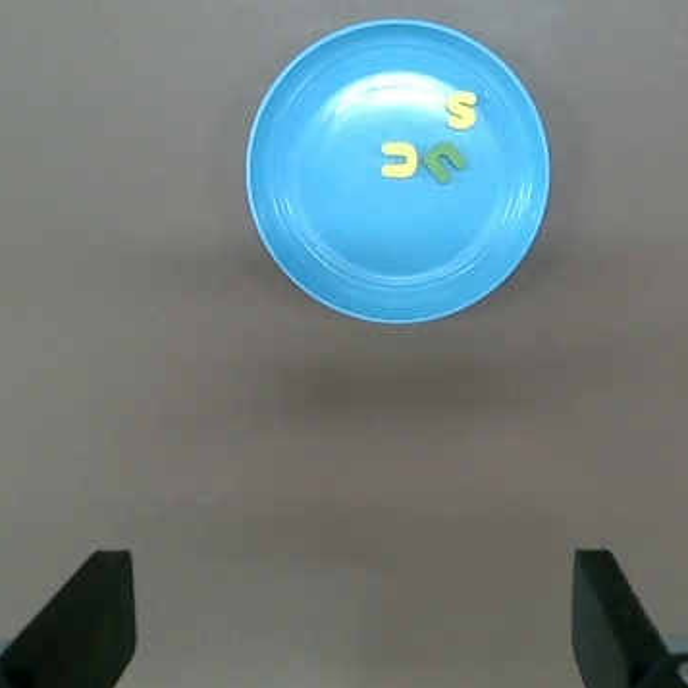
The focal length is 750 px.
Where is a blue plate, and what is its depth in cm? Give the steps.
Location: (322, 228)
Opposite edges: (247, 171), (550, 171)
Apparent size = 550 - 247 = 303 px
True size ≈ 19.7 cm
Distance = focal length × true size / apparent size = 750 × 19.7 / 303 = 48.8 cm
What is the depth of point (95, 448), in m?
0.554
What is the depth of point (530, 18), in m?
0.486
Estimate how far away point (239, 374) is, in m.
0.541
